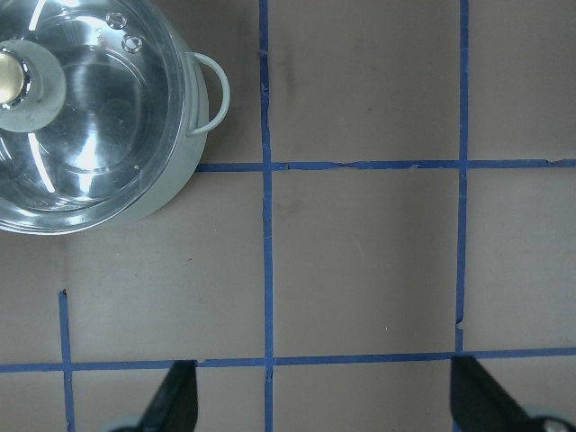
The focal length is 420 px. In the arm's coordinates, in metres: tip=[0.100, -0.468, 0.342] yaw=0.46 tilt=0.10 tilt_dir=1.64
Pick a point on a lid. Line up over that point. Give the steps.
Lid: pixel (90, 107)
Going straight down, the gripper lands at: (290, 260)
Gap right in the image ~ -0.186 m
Gap up in the image ~ 0.160 m
Image right, in the arm's axes = (cos(yaw), sin(yaw)) = (cos(0.46), sin(0.46)) = (0.896, 0.444)
Image up, in the arm's axes = (-sin(yaw), cos(yaw)) = (-0.444, 0.896)
Move = gap right * image right + gap up * image up = -0.186 * (0.896, 0.444) + 0.160 * (-0.444, 0.896) = (-0.238, 0.061) m
Goal = tip + move = (0.100, -0.468) + (-0.238, 0.061) = (-0.138, -0.407) m
Distance to move = sqrt((-0.238)**2 + 0.061**2) = 0.246 m
Lined up already (within 0.02 m)? 0.246 >= 0.02, so no
